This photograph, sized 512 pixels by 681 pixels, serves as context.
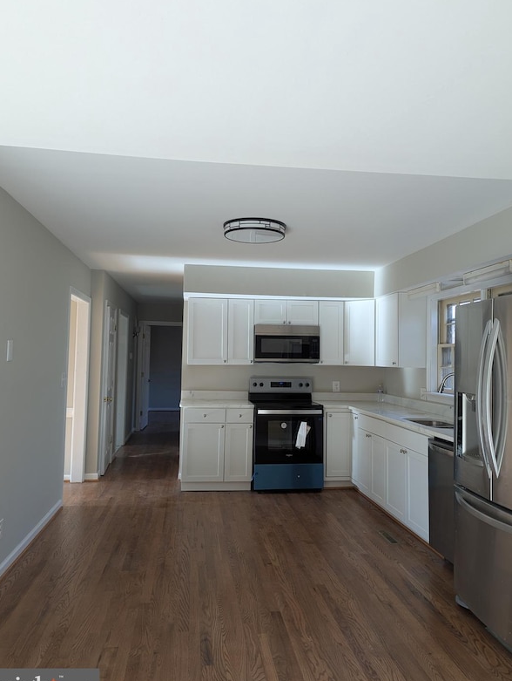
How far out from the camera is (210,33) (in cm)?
129

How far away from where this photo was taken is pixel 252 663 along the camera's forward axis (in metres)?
2.19

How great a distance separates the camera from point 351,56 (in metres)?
1.39

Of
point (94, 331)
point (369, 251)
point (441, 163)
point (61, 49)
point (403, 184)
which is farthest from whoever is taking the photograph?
point (94, 331)

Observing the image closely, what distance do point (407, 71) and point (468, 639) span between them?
8.27 feet

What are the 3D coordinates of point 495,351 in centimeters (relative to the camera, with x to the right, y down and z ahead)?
(117, 6, 240)

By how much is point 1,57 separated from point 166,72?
1.56 ft

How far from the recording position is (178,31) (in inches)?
50.7

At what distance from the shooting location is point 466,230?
11.4 feet

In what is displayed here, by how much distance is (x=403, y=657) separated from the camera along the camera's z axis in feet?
7.38

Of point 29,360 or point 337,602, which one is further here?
point 29,360

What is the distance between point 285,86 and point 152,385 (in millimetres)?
10650

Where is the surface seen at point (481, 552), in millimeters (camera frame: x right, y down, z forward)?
(1134, 1062, 2464)

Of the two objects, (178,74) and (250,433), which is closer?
(178,74)

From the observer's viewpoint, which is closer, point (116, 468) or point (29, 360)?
point (29, 360)

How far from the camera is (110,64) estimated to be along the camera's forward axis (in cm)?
144

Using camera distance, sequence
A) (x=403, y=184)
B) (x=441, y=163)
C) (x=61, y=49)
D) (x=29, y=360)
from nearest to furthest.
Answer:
(x=61, y=49), (x=441, y=163), (x=403, y=184), (x=29, y=360)

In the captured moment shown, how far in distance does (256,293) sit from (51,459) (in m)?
2.53

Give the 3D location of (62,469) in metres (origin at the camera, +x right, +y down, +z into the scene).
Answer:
(-1.75, 1.17, 4.46)

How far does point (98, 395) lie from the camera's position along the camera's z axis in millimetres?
5545

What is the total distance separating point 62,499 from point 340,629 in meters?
2.98

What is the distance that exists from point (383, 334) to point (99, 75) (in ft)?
13.5

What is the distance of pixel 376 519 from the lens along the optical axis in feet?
13.9
